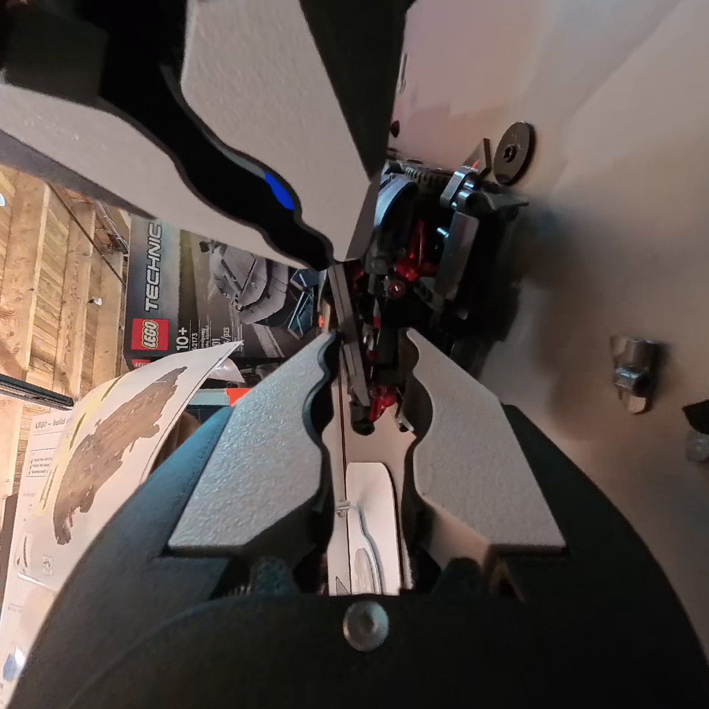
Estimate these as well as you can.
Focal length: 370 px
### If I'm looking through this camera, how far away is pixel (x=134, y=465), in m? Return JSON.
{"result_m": 0.289}

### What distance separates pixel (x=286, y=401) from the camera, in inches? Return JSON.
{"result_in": 3.8}

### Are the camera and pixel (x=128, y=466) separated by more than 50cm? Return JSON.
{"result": false}

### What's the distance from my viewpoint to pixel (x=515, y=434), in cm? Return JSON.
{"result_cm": 8.3}

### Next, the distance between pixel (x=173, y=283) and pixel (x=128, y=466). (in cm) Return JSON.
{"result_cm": 26.3}

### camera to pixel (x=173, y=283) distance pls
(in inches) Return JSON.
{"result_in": 19.0}

